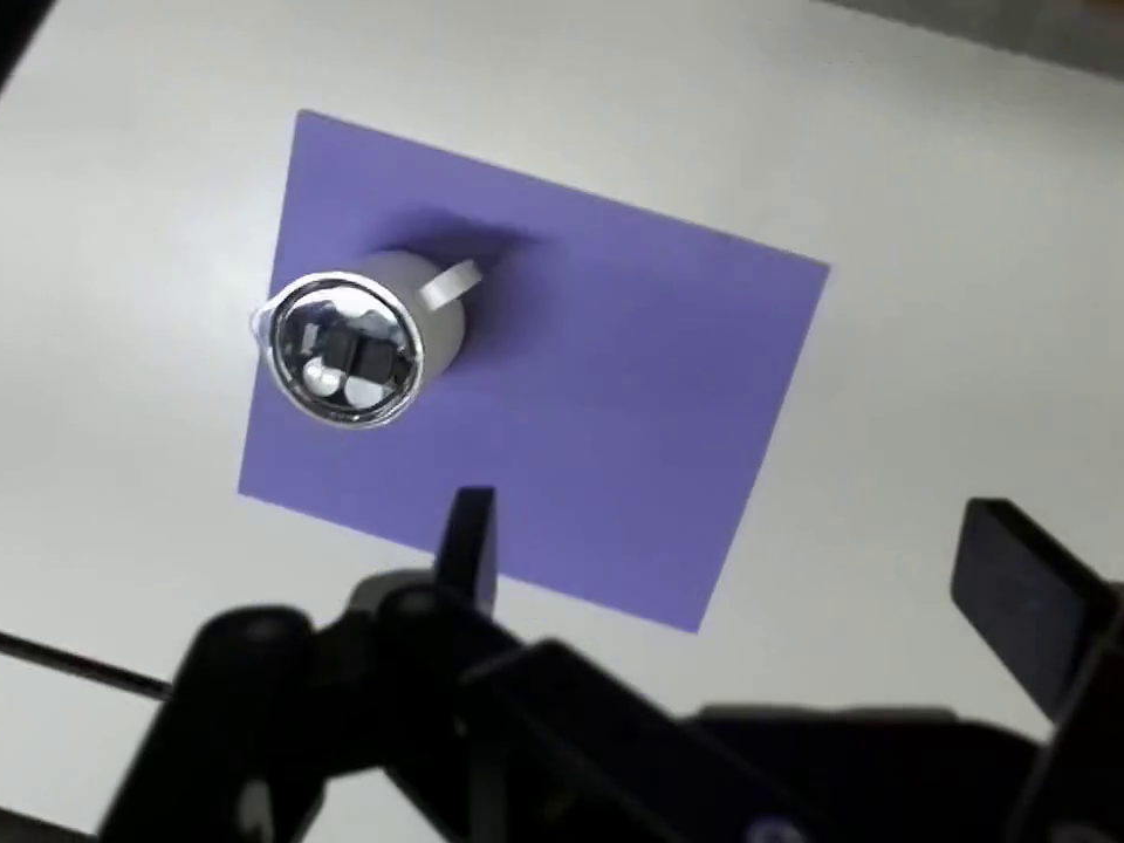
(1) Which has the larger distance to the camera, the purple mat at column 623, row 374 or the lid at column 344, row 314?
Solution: purple mat
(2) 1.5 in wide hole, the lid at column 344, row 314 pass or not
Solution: no
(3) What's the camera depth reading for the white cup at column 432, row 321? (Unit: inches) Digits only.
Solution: 18.3
